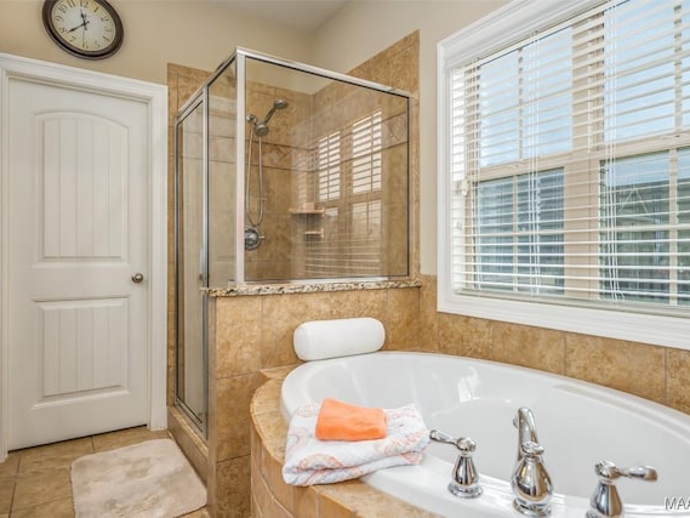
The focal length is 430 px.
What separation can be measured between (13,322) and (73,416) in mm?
635

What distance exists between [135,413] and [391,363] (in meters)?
1.77

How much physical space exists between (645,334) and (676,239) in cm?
32

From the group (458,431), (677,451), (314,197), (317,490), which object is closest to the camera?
(317,490)

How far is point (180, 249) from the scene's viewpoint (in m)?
2.66

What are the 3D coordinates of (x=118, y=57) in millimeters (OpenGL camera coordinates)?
(-1347, 1197, -2592)

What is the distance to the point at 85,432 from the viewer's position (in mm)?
2572

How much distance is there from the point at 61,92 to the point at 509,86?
2.43 meters

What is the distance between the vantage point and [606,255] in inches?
61.0

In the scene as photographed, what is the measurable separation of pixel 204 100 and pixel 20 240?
1.28 m

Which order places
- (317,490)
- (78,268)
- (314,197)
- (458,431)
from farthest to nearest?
1. (78,268)
2. (314,197)
3. (458,431)
4. (317,490)

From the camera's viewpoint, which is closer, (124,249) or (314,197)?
(314,197)

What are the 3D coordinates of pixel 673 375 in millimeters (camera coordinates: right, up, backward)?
(1040, -368, -1342)

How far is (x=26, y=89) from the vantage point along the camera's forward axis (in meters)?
2.40

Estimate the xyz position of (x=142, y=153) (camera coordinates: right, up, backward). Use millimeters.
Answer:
(-1256, 655, -2703)

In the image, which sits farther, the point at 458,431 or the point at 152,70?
the point at 152,70

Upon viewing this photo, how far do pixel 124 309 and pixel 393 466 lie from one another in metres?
2.28

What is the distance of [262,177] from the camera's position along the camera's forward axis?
6.38ft

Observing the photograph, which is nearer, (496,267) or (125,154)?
(496,267)

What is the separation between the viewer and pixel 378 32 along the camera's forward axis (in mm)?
2594

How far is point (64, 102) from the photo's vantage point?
98.7 inches

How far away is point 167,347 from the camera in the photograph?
271 cm

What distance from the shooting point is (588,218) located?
5.19 feet
